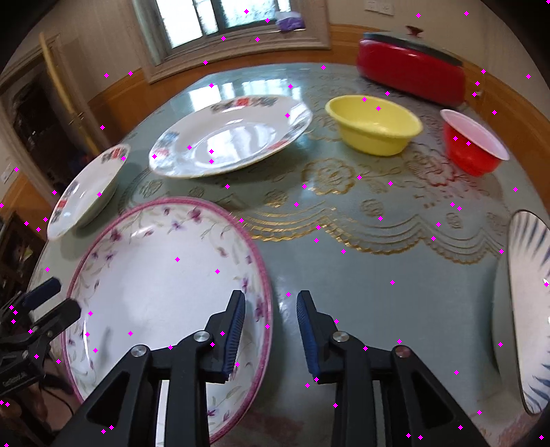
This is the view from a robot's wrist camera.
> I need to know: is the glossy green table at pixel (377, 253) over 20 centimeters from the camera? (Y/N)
N
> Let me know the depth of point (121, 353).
around 12.3 centimeters
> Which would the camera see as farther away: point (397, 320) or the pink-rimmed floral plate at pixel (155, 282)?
the pink-rimmed floral plate at pixel (155, 282)
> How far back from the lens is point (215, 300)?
around 13.9 centimeters
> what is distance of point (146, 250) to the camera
around 17.3 centimeters
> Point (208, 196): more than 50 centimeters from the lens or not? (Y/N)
N
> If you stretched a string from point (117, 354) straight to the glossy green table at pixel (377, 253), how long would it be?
around 23.0 centimeters
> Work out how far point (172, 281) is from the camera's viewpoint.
around 15.2 centimeters
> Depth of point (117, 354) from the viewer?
around 12.2 centimeters
